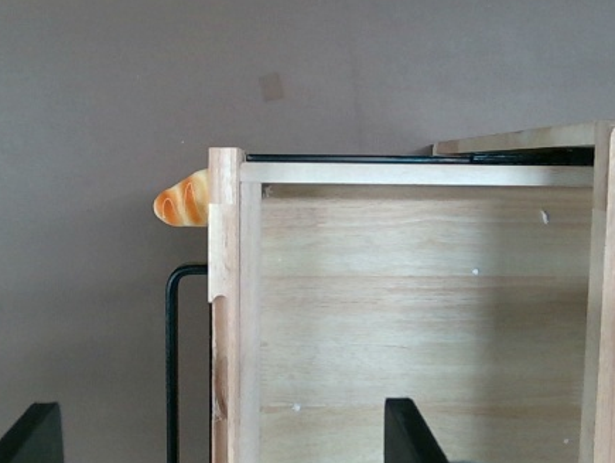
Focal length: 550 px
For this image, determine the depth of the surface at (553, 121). The surface at (553, 121) sits about 645 millimeters away.
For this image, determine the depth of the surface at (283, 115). The surface at (283, 115) sits about 620 millimeters away.
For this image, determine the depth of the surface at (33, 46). The surface at (33, 46) sits about 587 millimeters away.
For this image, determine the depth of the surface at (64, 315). The surface at (64, 315) sits about 626 millimeters away.
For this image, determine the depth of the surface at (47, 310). The surface at (47, 310) sits about 624 millimeters away.
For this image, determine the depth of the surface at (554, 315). The surface at (554, 315) sits about 448 millimeters away.
